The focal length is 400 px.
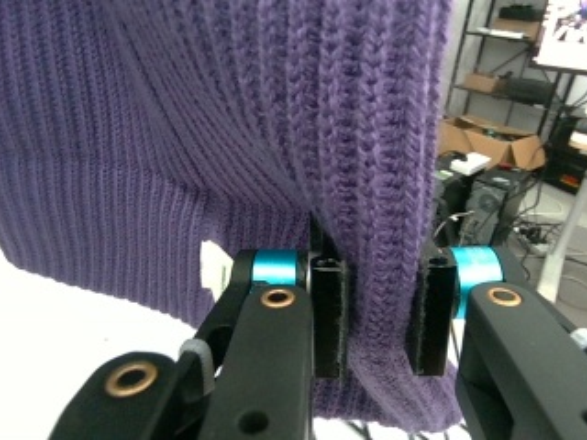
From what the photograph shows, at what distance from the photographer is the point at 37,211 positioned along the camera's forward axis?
0.553ft

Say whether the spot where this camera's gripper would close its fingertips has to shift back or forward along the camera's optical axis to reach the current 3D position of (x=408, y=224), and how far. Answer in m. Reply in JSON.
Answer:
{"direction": "back", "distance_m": 0.032}

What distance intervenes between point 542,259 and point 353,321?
193.3 cm

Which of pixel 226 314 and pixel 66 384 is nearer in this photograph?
pixel 226 314

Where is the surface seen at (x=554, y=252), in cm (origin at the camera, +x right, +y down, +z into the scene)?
(112.4, 13.8, 162.3)

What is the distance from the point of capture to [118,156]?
16.2cm

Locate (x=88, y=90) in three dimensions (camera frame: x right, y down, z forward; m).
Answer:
(-0.070, -0.044, 0.141)

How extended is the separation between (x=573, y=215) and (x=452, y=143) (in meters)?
1.097

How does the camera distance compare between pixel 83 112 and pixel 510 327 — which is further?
pixel 83 112

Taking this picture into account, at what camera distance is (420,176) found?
0.248ft

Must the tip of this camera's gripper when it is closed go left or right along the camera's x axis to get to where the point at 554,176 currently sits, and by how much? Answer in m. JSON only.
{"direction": "right", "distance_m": 1.704}

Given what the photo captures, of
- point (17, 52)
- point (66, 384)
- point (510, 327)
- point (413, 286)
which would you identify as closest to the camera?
point (510, 327)

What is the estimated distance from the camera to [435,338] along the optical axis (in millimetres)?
87

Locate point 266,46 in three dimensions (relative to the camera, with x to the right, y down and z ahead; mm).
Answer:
(-5, -34, 79)

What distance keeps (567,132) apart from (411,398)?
2.854 m

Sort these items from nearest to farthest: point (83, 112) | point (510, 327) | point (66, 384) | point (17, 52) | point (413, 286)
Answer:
point (510, 327) → point (413, 286) → point (17, 52) → point (83, 112) → point (66, 384)

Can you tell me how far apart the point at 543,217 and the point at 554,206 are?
0.681 ft

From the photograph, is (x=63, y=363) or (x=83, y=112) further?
(x=63, y=363)

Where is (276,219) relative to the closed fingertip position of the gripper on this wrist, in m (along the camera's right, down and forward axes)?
(-0.023, -0.007, 0.015)

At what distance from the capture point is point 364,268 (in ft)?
0.285

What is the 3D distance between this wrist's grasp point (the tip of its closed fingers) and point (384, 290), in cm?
2.7

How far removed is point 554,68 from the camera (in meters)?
1.350

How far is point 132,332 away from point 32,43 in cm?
30.7

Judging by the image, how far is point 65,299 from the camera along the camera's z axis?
0.413 meters

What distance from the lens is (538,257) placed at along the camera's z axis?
5.569 ft

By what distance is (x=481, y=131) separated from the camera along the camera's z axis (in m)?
2.503

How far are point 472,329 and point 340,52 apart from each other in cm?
5.6
